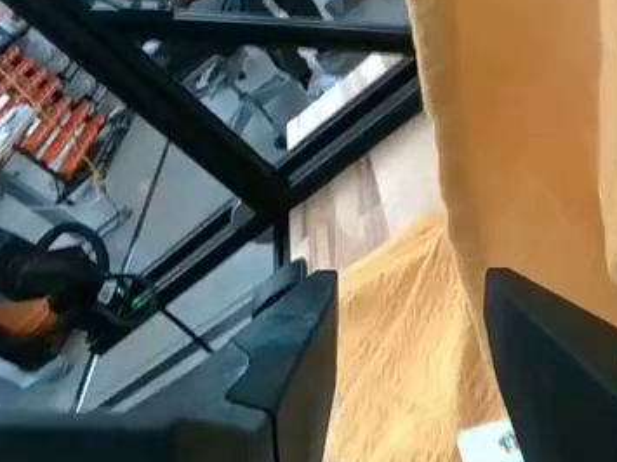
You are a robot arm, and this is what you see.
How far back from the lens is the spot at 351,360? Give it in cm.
33.2 cm
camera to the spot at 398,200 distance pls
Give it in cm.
42.0 cm
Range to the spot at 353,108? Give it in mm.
523 mm
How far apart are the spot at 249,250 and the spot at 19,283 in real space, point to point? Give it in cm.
22.4 cm
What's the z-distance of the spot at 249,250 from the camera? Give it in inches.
21.6 in
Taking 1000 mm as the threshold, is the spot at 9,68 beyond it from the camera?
Yep
